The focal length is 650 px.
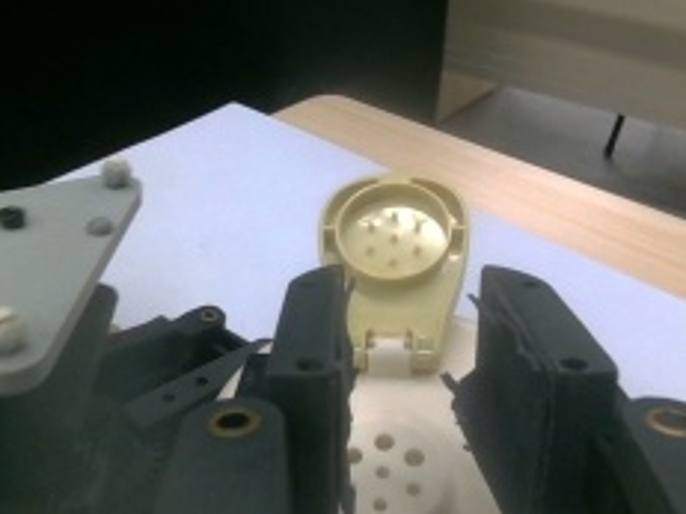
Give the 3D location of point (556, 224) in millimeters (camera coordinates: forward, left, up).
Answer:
(412, -137, 21)

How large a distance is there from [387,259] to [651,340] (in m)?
0.194

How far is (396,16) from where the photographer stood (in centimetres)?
116.9

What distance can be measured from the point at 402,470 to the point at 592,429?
4.0cm

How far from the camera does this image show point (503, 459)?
86 millimetres

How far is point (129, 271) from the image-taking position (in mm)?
364

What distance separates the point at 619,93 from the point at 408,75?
1.621ft

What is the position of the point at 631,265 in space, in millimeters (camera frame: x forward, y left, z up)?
(375, -169, -5)

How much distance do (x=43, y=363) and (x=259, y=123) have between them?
1.452 feet

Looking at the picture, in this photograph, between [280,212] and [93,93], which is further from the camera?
[93,93]

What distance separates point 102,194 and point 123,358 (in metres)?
0.060

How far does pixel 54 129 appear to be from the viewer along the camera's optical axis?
0.768 m

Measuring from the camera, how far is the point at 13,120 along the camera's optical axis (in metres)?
0.730

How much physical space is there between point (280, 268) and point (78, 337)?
0.815 feet

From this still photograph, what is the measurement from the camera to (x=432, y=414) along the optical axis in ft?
0.353

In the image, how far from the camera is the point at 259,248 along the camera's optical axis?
14.75 inches

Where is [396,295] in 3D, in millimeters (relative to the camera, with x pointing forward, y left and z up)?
(149, -12, -9)

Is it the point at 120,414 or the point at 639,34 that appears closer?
the point at 120,414

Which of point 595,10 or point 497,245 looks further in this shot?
point 595,10

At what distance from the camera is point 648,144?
5.628ft

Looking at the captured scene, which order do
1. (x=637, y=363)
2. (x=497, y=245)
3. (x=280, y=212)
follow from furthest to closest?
1. (x=280, y=212)
2. (x=497, y=245)
3. (x=637, y=363)

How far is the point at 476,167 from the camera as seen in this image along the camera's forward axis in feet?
1.555

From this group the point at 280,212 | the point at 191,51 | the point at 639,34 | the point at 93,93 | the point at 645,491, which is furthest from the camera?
the point at 639,34
